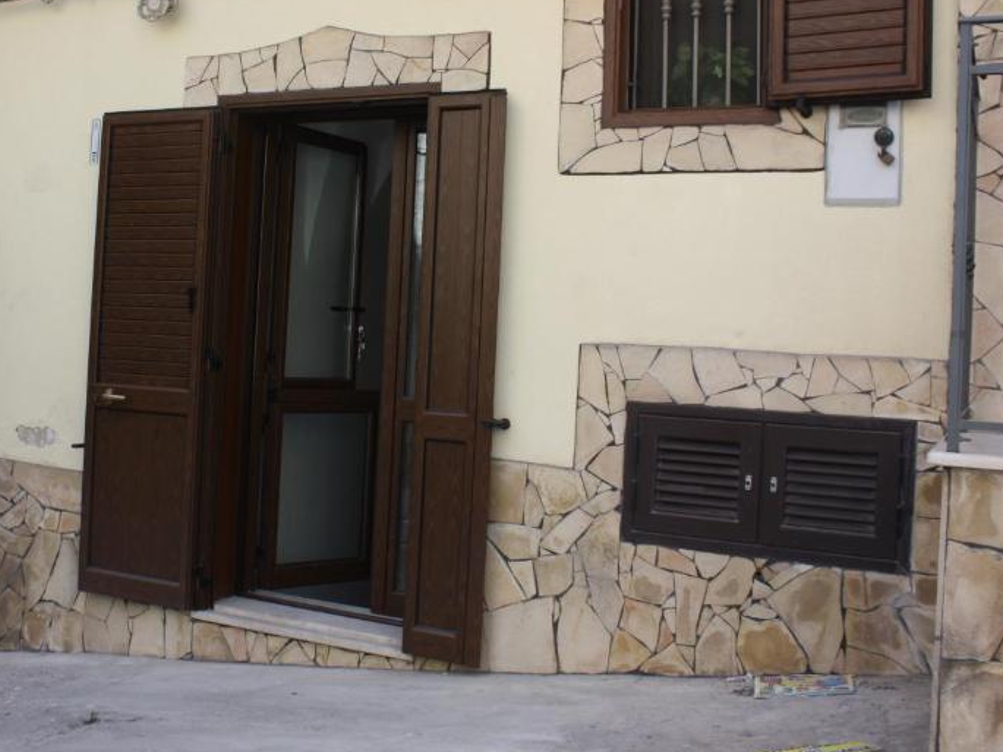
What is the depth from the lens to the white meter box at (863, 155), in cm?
471.5
